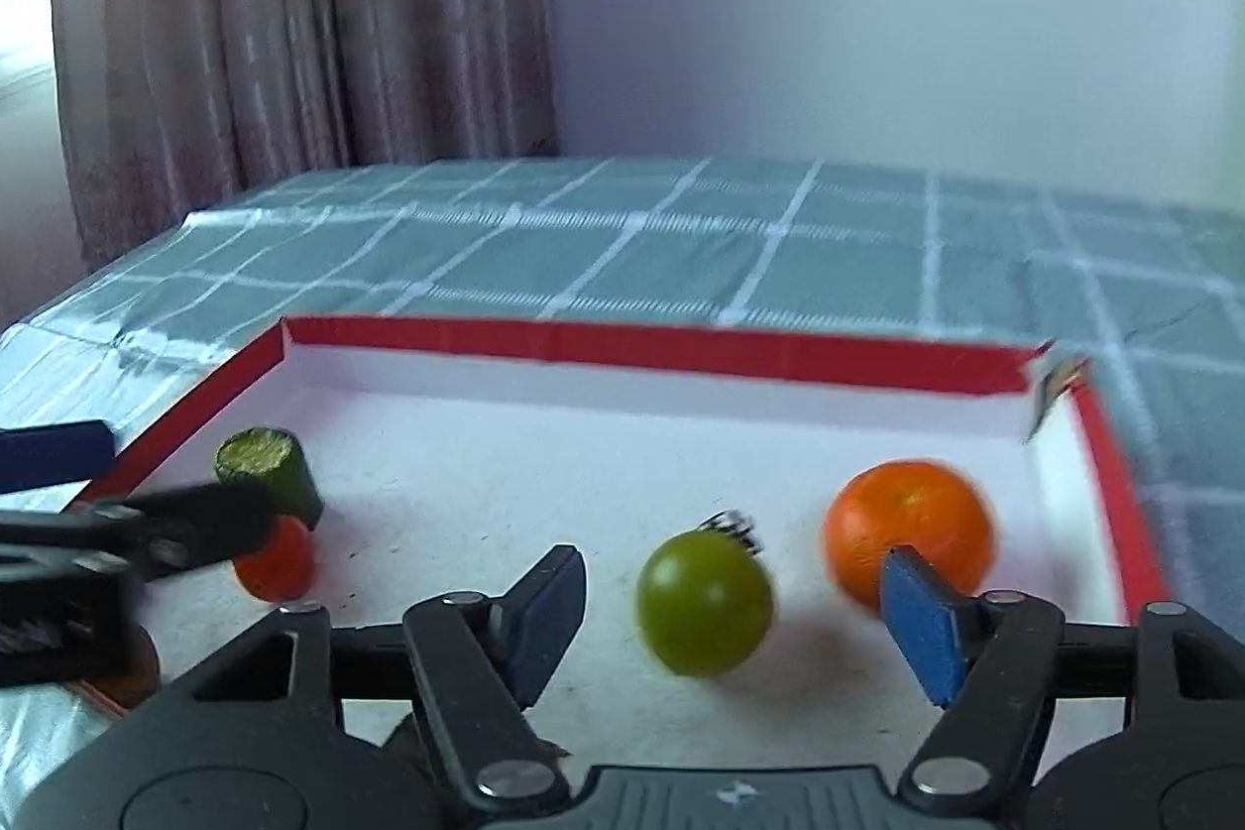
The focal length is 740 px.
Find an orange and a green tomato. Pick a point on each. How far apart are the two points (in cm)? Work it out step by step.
Orange: pixel (927, 508), depth ~ 17.6 cm
Green tomato: pixel (706, 606), depth ~ 16.2 cm
Offset across the image ~ 5.7 cm
Depth offset = 17.6 - 16.2 = 1.4 cm
Total distance = sqrt(offset across the image**2 + depth offset**2) = sqrt(5.7**2 + 1.4**2) = 5.9 cm
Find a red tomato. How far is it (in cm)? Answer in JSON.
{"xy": [277, 574], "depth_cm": 18.0}
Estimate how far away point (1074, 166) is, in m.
0.923
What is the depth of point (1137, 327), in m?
0.328
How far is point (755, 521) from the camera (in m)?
0.222
